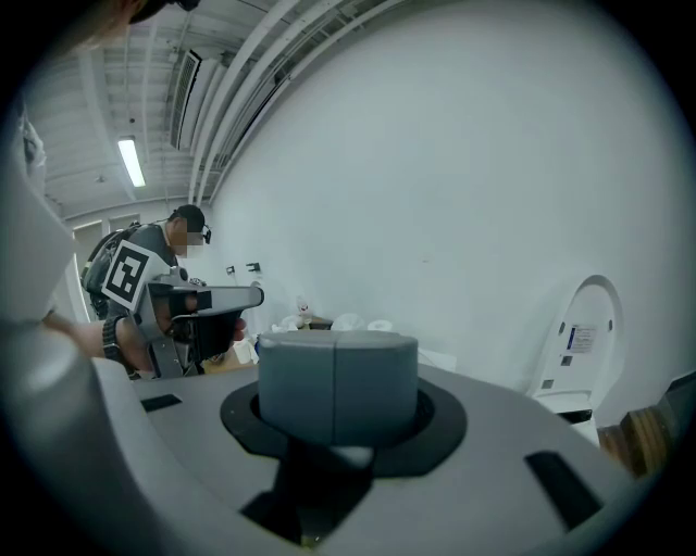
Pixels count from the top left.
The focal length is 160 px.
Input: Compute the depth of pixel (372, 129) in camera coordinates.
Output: Close to 25.3 inches.
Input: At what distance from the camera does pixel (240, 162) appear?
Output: It's roughly 60.6 inches from the lens.
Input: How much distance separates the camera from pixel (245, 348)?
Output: That's 29.2 inches.
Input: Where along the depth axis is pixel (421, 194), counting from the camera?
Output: Depth: 23.7 inches.
